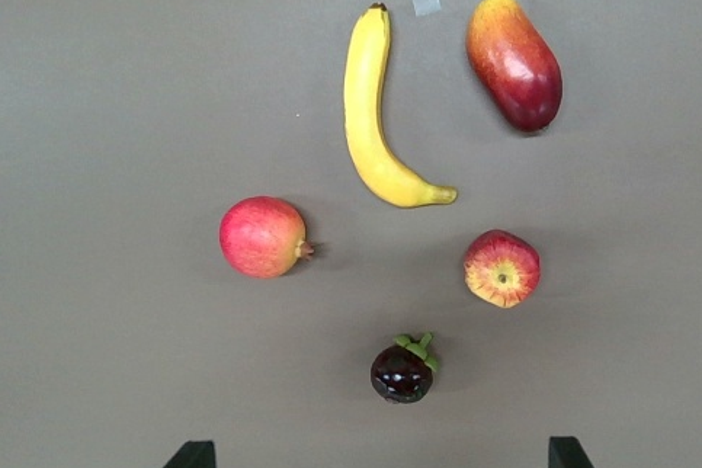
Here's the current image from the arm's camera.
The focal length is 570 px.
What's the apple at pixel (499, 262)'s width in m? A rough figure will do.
0.07 m
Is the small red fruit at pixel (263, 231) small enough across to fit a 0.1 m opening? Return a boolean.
true
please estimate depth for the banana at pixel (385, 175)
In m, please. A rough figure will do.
0.53 m
